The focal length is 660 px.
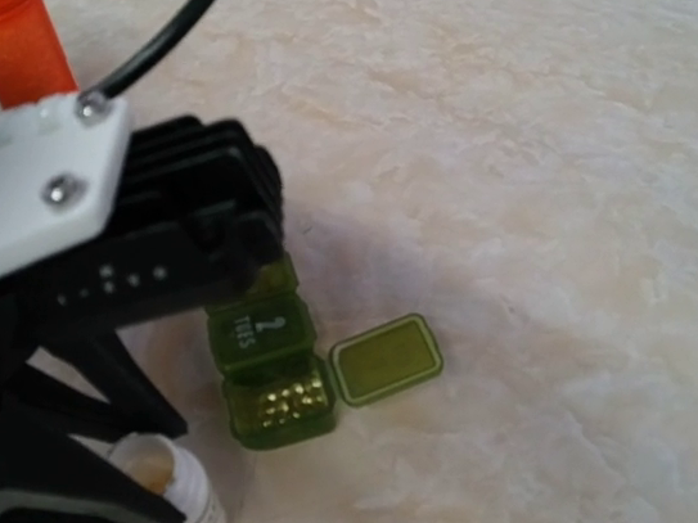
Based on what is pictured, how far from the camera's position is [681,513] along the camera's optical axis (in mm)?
222

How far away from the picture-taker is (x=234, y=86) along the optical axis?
414 millimetres

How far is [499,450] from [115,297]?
180mm

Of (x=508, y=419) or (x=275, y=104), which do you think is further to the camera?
(x=275, y=104)

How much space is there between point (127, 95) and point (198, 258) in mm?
355

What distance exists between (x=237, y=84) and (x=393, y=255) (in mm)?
180

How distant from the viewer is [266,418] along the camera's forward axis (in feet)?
0.79

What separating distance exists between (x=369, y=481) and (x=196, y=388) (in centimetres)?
8.5

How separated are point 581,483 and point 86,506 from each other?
0.18 m

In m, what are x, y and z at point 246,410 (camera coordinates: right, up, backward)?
(-0.039, -0.057, -0.244)

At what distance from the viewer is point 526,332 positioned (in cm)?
27.9

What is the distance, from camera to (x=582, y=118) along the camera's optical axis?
368mm

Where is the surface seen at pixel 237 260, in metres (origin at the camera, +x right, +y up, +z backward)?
(-0.019, 0.000, -0.108)

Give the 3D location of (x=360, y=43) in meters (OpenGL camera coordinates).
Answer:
(0.008, 0.150, -0.436)

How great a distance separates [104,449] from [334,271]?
130mm

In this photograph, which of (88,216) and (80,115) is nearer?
(88,216)

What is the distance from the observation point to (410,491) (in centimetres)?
23.9

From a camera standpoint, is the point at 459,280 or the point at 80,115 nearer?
the point at 80,115

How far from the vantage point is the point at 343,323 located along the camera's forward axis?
0.952 ft

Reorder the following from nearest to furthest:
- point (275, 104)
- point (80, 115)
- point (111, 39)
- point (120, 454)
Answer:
point (80, 115), point (120, 454), point (275, 104), point (111, 39)

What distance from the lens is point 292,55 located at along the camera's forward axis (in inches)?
16.99

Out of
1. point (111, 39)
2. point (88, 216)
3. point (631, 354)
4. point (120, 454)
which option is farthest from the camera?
point (111, 39)

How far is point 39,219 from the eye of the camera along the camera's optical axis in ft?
0.34
